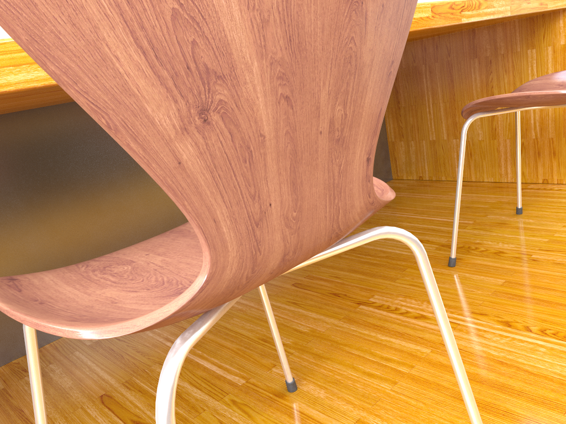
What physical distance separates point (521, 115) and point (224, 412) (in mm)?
1416

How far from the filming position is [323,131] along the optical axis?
37 centimetres

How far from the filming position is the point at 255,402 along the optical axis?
0.84 meters

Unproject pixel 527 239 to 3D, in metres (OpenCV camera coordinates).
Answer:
(0.64, 0.07, 1.28)

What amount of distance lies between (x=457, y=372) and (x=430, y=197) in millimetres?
1323

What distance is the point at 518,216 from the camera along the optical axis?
1.45 metres

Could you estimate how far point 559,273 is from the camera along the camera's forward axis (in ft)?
3.52

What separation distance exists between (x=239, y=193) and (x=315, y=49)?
0.37 feet

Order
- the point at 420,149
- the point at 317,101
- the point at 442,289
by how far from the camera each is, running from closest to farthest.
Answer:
the point at 317,101 < the point at 442,289 < the point at 420,149

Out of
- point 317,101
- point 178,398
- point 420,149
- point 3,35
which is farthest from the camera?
point 3,35

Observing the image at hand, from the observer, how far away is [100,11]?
0.24 metres

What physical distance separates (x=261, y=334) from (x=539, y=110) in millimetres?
1225

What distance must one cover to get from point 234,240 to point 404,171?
185cm

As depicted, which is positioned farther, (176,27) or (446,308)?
(446,308)

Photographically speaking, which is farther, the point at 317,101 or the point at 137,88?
the point at 317,101

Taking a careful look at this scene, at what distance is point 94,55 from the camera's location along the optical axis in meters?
0.25

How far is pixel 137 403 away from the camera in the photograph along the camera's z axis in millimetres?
902

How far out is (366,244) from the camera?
1.46 metres

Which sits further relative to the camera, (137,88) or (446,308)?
(446,308)

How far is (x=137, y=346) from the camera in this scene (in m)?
1.12

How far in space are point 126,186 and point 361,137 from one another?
103 centimetres

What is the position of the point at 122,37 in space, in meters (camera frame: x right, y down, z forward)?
(-0.08, -0.09, 0.25)

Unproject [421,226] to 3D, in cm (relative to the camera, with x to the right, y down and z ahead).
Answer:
(43, 5, 152)
